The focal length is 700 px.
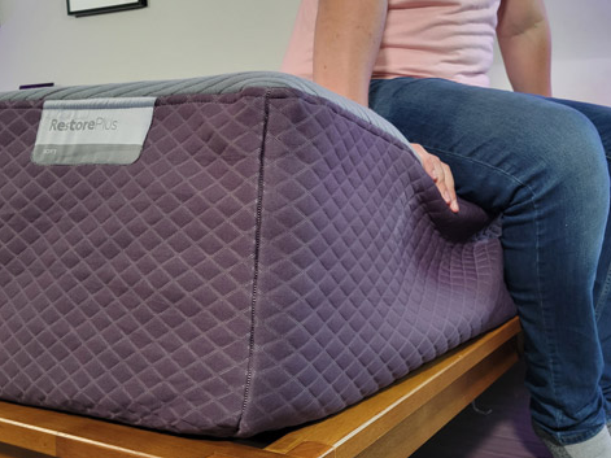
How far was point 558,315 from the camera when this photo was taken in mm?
851

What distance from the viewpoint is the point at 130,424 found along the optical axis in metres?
0.64

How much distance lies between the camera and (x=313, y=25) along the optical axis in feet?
3.36

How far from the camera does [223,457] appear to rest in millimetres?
556

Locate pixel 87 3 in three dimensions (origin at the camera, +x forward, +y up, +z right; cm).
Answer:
(341, 105, -101)

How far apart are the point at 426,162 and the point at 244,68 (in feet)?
7.83

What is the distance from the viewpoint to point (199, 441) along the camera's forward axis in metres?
0.60

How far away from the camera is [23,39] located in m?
3.68

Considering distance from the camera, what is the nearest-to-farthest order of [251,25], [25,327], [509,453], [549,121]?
[25,327] → [549,121] → [509,453] → [251,25]

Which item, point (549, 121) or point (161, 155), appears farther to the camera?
point (549, 121)

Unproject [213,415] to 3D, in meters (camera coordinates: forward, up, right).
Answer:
(0.57, -0.15, -0.07)

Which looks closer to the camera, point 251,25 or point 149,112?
point 149,112

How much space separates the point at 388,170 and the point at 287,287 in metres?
0.20

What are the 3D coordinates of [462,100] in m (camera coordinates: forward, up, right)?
(0.88, 0.16, 0.20)

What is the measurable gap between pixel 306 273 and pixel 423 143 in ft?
1.26

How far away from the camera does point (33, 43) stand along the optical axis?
365 centimetres

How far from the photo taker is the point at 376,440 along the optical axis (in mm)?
659

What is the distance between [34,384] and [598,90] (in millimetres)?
2027

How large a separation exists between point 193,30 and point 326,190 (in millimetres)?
2753

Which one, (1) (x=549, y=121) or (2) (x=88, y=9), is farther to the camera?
(2) (x=88, y=9)

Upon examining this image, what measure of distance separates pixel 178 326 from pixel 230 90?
0.20 metres

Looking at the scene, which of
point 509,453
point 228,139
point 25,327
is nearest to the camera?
point 228,139

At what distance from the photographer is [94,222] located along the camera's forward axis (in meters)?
0.65
